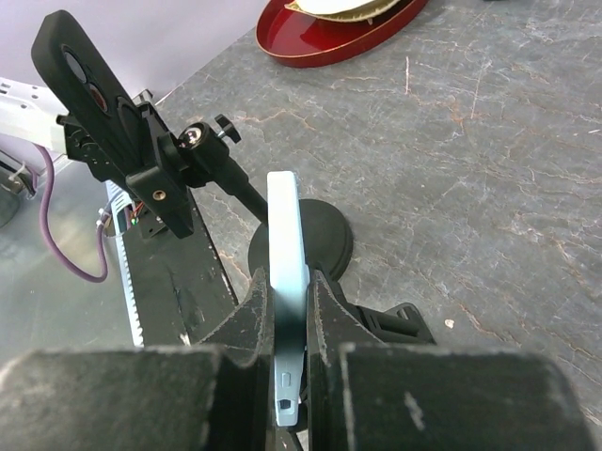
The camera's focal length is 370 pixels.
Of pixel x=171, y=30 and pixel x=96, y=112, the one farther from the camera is pixel x=171, y=30.
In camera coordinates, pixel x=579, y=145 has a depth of 12.3 inches.
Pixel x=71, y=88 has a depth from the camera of 7.1 inches.
